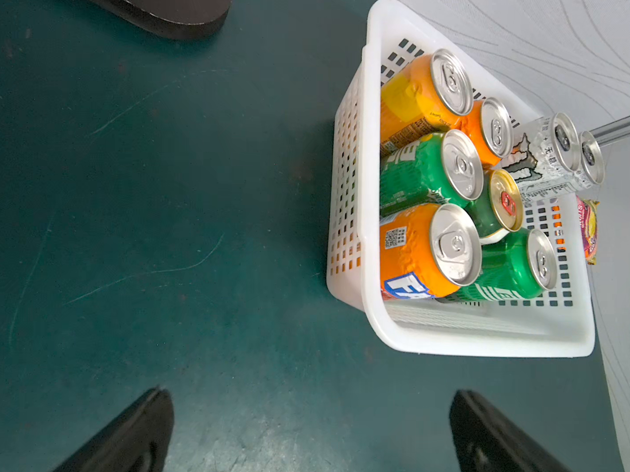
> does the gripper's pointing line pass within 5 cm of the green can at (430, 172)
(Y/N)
N
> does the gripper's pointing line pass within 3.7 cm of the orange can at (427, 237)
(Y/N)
N
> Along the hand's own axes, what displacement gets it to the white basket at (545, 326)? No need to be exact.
28 cm to the right, 16 cm down, 21 cm forward
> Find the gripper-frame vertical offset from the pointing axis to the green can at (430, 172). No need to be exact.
3 cm up
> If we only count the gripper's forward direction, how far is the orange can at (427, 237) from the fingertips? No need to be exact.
11 cm
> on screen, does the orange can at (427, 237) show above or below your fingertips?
above
